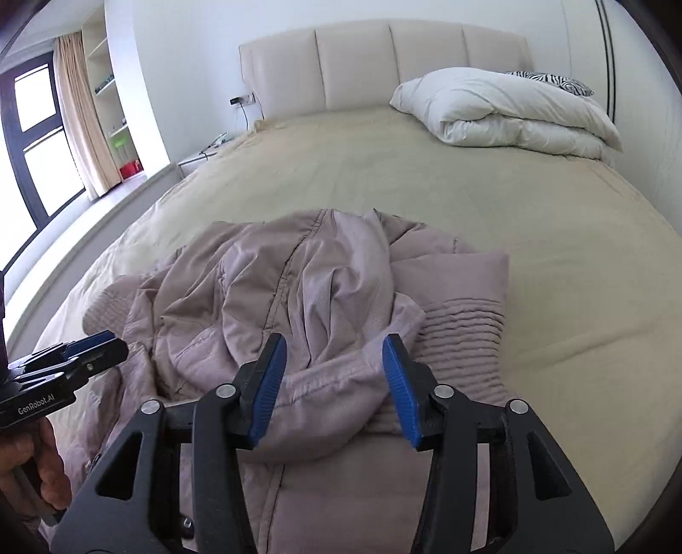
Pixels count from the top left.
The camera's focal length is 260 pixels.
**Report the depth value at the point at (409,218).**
Approx. 416 mm.

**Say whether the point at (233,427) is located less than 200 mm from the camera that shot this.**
Yes.

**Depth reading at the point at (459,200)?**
Approx. 444 mm.

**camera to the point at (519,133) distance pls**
Approx. 529 mm.

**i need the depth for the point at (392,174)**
Approx. 559 mm.

